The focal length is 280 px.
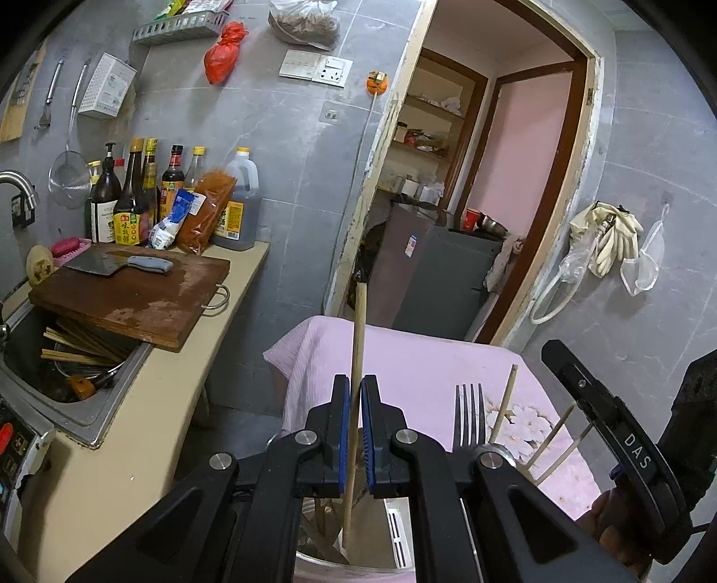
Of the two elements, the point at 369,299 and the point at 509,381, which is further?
the point at 369,299

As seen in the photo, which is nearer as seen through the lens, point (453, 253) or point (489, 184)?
point (453, 253)

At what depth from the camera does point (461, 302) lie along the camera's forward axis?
1.36 metres

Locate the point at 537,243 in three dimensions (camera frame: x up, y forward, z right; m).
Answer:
(0.266, 0.872, 0.711)

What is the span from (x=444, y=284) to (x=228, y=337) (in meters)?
0.98

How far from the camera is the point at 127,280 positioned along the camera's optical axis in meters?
0.35

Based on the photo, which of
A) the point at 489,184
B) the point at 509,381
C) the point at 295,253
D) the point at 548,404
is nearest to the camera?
the point at 509,381

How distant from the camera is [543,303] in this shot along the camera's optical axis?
90.2 centimetres

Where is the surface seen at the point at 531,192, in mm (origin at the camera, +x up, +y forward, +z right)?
(613, 1102, 909)

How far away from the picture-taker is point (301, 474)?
6.8 centimetres

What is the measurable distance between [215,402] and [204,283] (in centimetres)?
79.4

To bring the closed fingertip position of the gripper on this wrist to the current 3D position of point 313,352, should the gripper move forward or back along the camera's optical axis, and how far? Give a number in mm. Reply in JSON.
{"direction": "forward", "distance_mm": 280}

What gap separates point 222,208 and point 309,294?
0.37 metres

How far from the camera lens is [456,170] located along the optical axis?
1.74 meters

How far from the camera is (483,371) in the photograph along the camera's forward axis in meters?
0.49

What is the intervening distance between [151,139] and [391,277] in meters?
1.24

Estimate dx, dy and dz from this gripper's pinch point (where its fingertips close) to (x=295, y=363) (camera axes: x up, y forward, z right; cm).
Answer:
(-4.6, 29.1, -9.1)

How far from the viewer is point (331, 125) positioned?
1.902ft

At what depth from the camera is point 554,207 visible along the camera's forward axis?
2.572 feet

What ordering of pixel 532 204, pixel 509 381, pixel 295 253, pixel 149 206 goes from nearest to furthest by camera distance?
pixel 509 381 → pixel 149 206 → pixel 295 253 → pixel 532 204

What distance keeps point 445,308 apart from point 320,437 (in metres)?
1.37

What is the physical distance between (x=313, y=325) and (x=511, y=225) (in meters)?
1.31

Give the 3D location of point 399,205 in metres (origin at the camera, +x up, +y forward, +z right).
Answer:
(0.612, 1.481, 0.262)

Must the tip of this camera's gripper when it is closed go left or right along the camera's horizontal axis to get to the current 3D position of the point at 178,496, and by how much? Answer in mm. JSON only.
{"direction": "left", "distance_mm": 46}

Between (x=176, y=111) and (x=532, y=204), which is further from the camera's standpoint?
(x=532, y=204)

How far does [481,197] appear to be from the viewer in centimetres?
156.2

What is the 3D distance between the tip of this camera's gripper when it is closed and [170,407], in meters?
0.24
